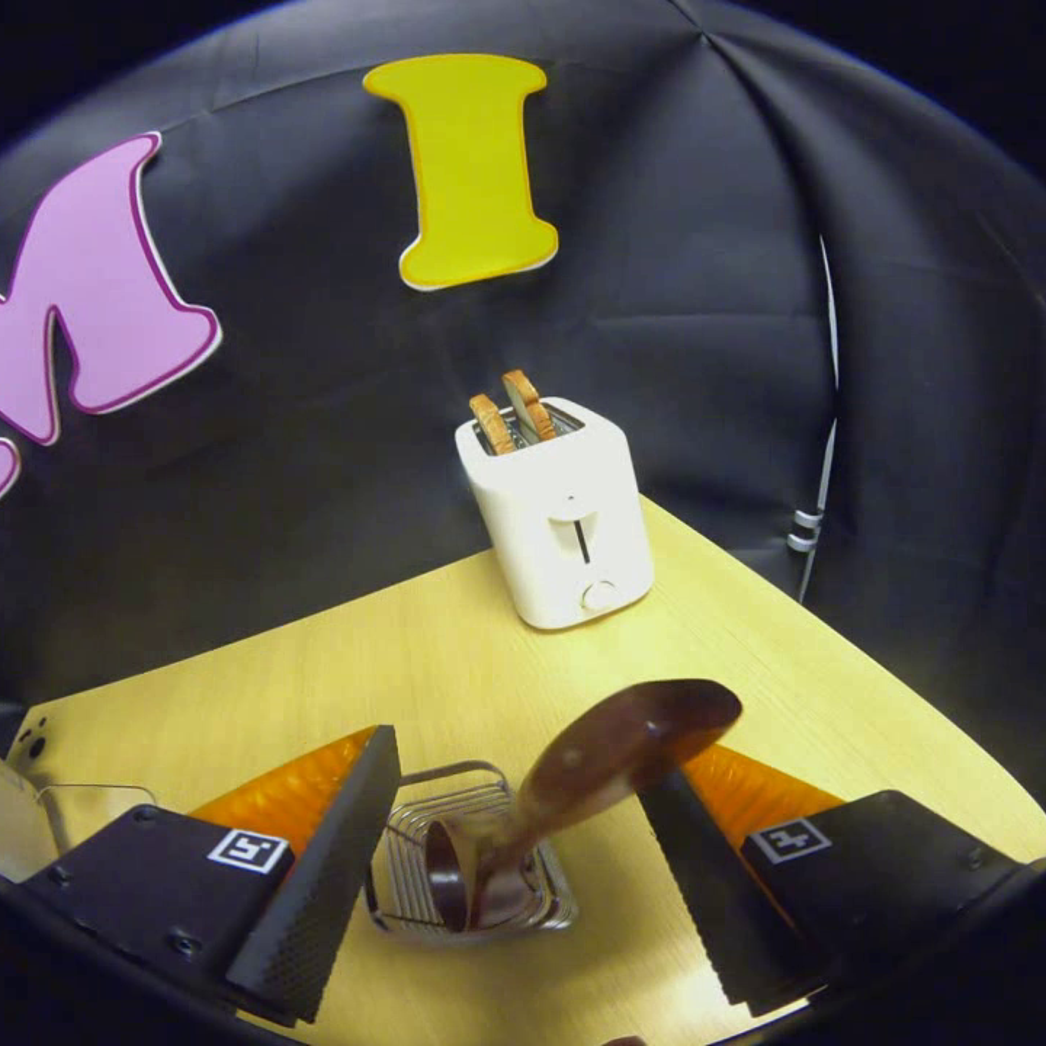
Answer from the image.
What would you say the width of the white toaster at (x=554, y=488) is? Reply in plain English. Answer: The width across the white toaster at (x=554, y=488) works out to 11.5 cm.
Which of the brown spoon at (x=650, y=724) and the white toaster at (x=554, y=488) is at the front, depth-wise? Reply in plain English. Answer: Looking at the brown spoon at (x=650, y=724) and the white toaster at (x=554, y=488), what sits nearer the lens is the brown spoon.
